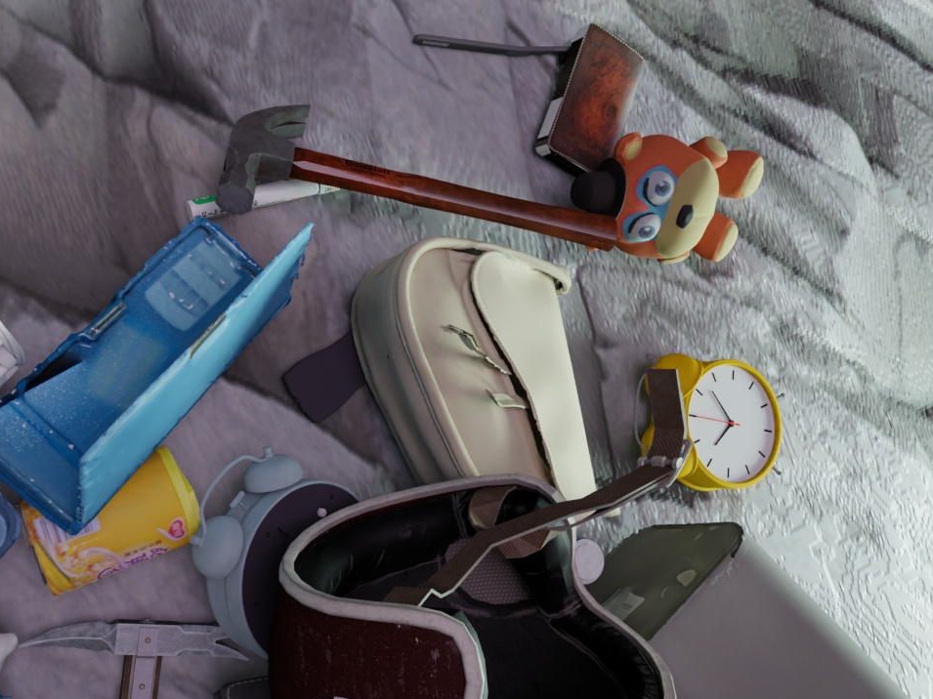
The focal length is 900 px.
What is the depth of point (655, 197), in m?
0.70
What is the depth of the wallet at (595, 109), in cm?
77.3
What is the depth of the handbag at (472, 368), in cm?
65.3
